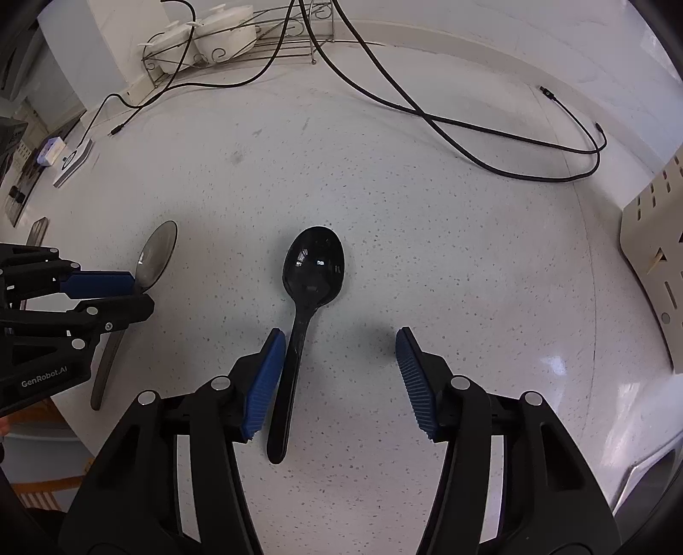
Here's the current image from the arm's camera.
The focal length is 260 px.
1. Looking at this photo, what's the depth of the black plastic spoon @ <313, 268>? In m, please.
0.130 meters.
